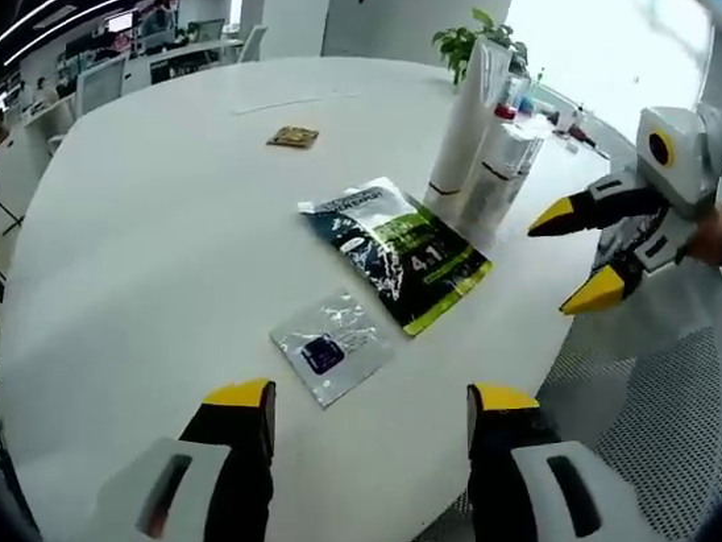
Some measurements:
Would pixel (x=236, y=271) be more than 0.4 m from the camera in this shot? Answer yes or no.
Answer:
no
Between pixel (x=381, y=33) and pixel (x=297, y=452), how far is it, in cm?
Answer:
Just about 343.4 cm.
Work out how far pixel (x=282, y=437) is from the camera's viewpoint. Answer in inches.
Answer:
That's 5.5 in.
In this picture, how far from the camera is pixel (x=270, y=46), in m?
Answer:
1.972 m.
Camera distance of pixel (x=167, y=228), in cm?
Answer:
Roughly 22.2 cm.
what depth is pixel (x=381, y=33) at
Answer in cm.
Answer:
223.8 cm or so.
